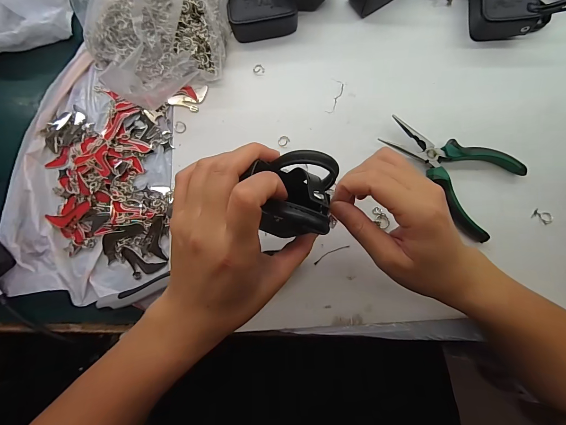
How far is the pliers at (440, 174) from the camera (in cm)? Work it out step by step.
Edges: (393, 115), (486, 241)
Physical size across the line of sight ≈ 17.2 cm
Size in pixels = √((486 − 393)² + (241 − 115)²) = 157 px
Focal length ≈ 280 px
Distance from the camera = focal length × physical size / size in pixels = 280 × 17.2 / 157 = 30.7 cm
